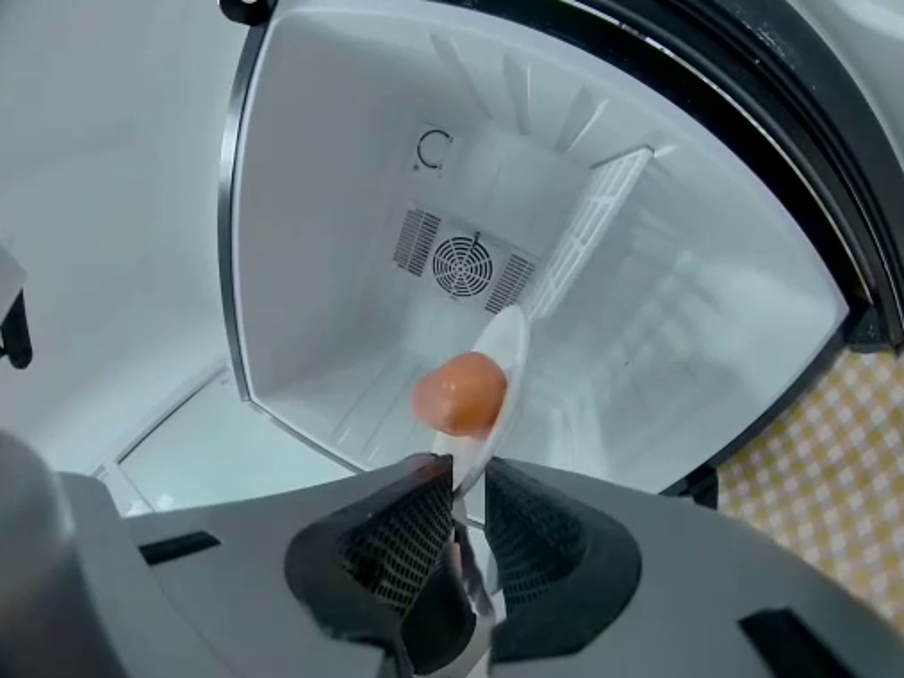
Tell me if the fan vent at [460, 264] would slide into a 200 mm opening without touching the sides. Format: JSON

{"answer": true}

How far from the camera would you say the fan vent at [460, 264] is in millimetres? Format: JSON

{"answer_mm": 340}

